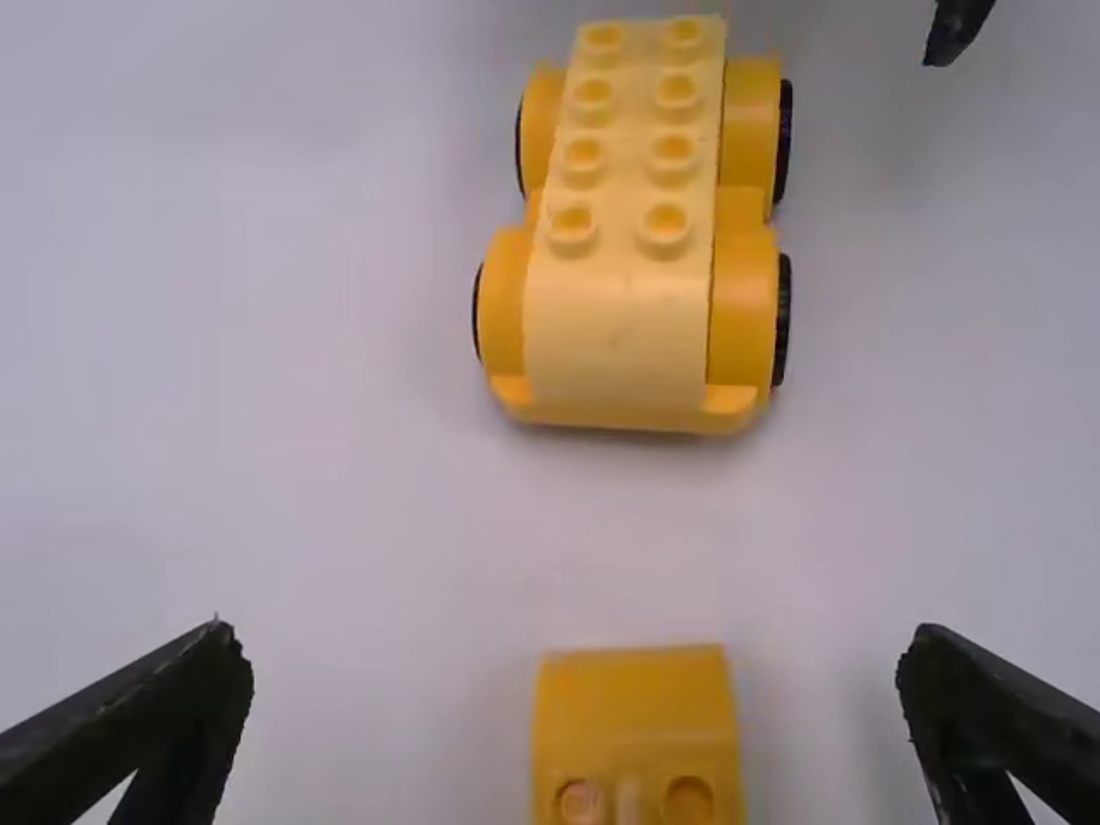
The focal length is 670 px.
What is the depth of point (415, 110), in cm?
20.2
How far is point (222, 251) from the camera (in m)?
0.19
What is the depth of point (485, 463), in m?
0.15
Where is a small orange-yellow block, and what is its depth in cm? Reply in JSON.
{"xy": [633, 714], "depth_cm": 10.2}
